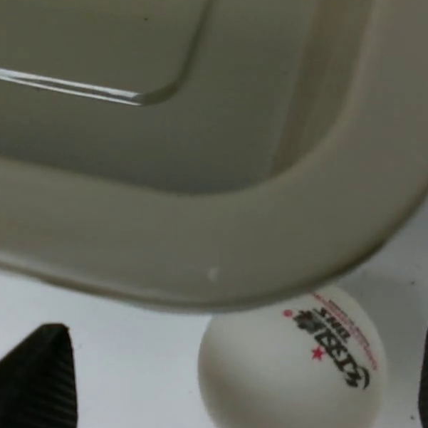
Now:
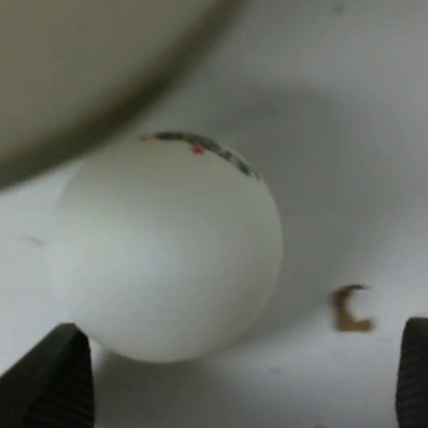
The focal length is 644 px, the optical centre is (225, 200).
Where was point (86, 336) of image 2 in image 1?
on the gripper
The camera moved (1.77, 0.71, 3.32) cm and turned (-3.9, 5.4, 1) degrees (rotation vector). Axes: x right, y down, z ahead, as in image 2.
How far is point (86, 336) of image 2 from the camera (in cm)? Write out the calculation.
In image 1: it moves with the camera, so can't triangulate
Depth by eye ≈ 11.0 cm
